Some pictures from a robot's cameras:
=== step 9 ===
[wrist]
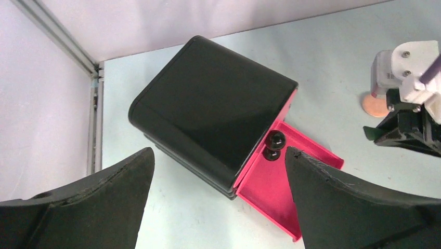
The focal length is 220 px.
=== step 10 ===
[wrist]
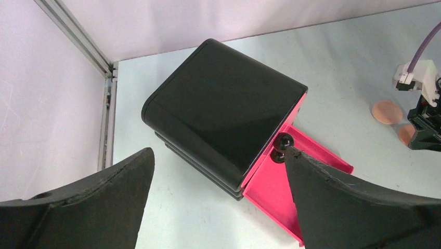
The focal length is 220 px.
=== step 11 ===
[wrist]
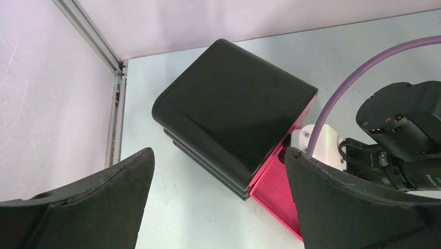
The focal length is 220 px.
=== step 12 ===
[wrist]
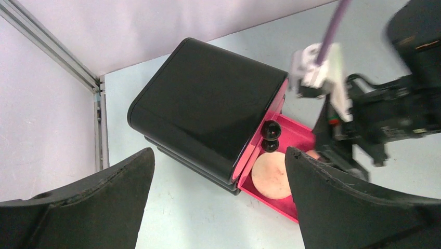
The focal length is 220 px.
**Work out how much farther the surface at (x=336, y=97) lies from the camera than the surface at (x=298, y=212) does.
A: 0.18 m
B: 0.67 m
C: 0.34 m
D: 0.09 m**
D

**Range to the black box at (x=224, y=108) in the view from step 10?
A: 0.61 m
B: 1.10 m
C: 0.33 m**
C

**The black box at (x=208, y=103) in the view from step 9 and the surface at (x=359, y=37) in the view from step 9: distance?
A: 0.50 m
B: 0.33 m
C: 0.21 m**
A

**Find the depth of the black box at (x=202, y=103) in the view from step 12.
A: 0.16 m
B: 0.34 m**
B

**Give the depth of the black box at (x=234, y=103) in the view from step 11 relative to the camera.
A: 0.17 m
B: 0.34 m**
B

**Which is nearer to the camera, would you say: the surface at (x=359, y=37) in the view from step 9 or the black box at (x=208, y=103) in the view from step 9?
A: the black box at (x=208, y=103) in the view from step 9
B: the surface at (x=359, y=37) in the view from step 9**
A

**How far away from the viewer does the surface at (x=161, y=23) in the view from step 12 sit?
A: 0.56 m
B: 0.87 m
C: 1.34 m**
A

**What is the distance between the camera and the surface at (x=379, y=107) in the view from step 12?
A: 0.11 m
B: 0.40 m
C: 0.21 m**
C

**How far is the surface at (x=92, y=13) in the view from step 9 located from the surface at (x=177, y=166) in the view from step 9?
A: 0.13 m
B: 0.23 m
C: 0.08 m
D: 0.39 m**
D

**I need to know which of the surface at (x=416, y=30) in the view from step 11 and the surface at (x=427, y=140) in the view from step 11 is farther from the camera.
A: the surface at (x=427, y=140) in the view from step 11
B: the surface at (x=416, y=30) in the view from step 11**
B

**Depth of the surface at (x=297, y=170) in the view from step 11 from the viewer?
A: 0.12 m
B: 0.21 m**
A

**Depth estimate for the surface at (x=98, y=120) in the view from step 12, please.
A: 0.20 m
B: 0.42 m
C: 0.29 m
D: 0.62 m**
D

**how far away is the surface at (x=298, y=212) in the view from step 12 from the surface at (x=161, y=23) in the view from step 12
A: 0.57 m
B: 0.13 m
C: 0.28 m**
A

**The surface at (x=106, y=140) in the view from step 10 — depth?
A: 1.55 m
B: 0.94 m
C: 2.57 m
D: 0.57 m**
D

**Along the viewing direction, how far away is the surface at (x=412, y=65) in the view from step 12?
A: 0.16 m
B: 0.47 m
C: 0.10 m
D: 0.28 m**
A

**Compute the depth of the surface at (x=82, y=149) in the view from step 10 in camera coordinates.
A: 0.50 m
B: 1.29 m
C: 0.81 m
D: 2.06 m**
A

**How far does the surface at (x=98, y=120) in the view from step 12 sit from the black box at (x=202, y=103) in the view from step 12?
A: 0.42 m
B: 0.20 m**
A

